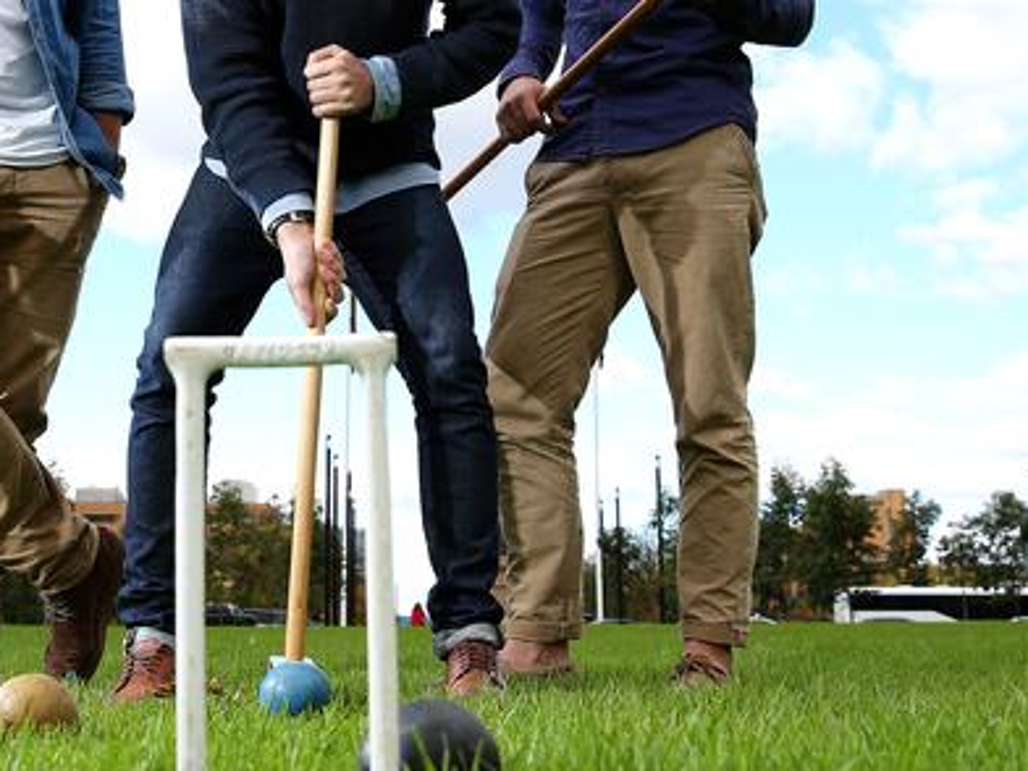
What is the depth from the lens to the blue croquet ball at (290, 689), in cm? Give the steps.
Opposite edges: (257, 690), (333, 690)
Real size parallel to the image plane ~ 15.4 cm
Apparent size = 333 - 257 = 76 px
Focal length ~ 1690 px
Depth = focal length * real size / apparent size = 1690 * 15.4 / 76 = 342.4 cm
